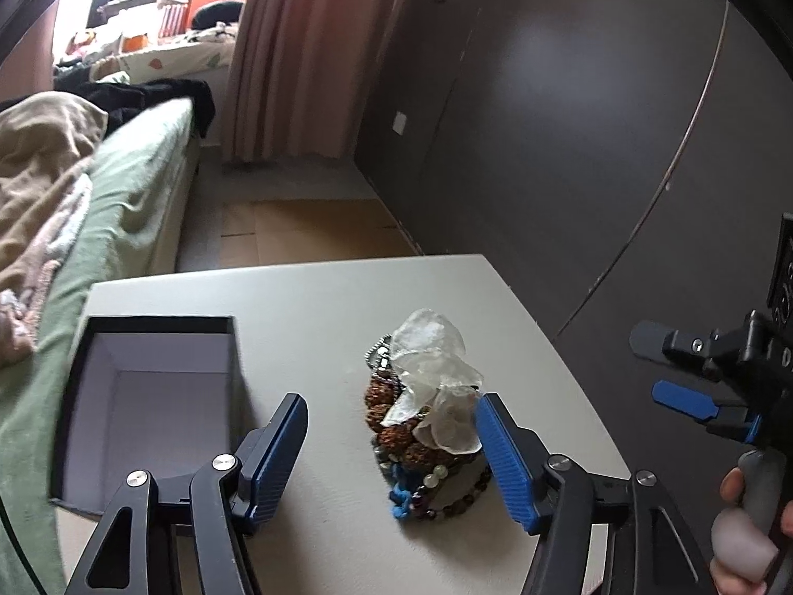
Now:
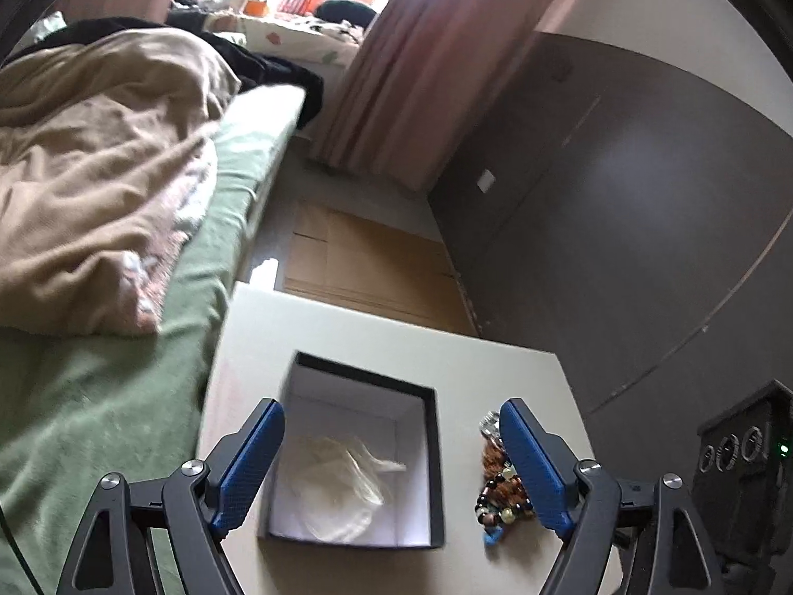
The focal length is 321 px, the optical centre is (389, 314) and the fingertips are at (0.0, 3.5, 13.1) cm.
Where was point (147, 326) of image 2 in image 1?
[23, 347]
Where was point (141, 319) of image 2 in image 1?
[17, 342]
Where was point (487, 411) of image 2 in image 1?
[379, 337]
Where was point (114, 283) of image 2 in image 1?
out of view
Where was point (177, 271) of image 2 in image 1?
[51, 294]
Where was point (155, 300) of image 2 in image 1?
[31, 324]
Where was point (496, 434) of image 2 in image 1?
[380, 363]
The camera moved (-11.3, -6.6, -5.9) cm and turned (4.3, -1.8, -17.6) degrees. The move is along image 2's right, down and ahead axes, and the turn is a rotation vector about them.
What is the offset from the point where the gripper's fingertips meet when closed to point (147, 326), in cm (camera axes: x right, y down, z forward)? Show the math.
In image 1: (23, 347)
Lens distortion: too large to triangulate
Depth by eye ≈ 19.9 cm
Right of the camera ≈ -19.1 cm
Down from the camera ≈ 0.9 cm
From the fingertips = (right, down, depth) - fingertips = (-19.1, 0.9, 19.9) - (0.0, 3.5, 13.1) = (-19.1, -2.6, 6.8) cm
Between the fingers? no
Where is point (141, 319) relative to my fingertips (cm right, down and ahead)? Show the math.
In image 1: (17, 342)
Lens distortion: too large to triangulate
Depth by eye ≈ 19.5 cm
Right of the camera ≈ -19.3 cm
Down from the camera ≈ 0.3 cm
From the fingertips = (right, down, depth) - fingertips = (-19.3, 0.3, 19.5) - (0.0, 3.5, 13.1) = (-19.3, -3.2, 6.4) cm
Between the fingers? no
